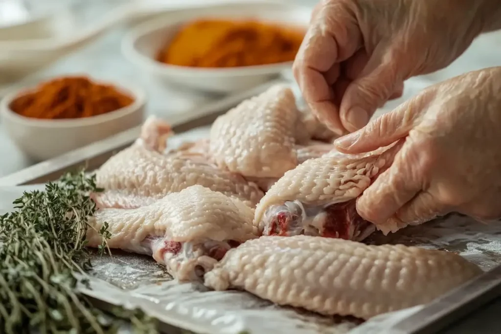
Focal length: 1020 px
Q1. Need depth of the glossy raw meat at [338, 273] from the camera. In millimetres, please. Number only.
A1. 370

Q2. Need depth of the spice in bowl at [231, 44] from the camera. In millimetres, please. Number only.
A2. 696

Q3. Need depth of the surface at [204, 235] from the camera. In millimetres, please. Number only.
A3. 390

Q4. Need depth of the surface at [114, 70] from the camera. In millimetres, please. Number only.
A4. 800

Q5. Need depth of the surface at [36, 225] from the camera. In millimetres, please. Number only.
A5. 403

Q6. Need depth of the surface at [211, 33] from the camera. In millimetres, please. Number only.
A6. 709

